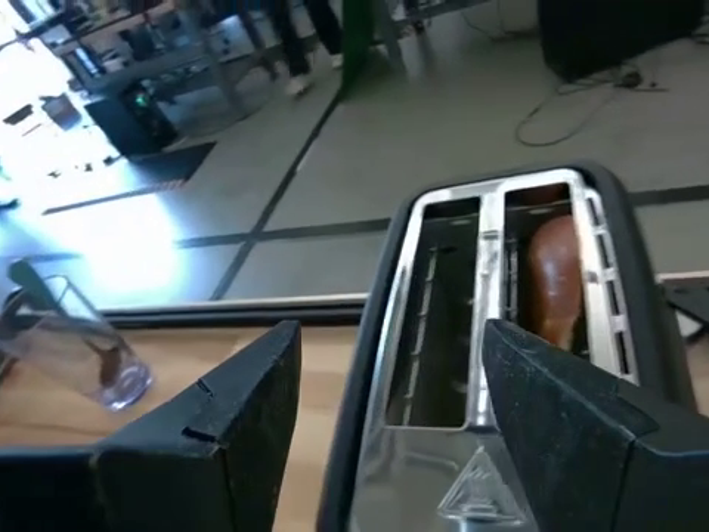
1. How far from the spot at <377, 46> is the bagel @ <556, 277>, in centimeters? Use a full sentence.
A straight line from the bagel @ <556, 277> to the spot at <377, 46> would be 330.7 centimeters long.
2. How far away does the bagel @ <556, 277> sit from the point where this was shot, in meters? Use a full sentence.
In camera coordinates, the bagel @ <556, 277> has a depth of 0.208 meters.
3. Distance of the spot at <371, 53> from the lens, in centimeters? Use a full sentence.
The spot at <371, 53> has a depth from the camera of 317.2 centimeters.
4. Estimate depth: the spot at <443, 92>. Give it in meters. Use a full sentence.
Seen from the camera, the spot at <443, 92> lies at a depth of 2.491 meters.
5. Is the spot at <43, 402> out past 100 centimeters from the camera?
no
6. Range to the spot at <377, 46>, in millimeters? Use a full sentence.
The range from the camera to the spot at <377, 46> is 3174 millimeters.
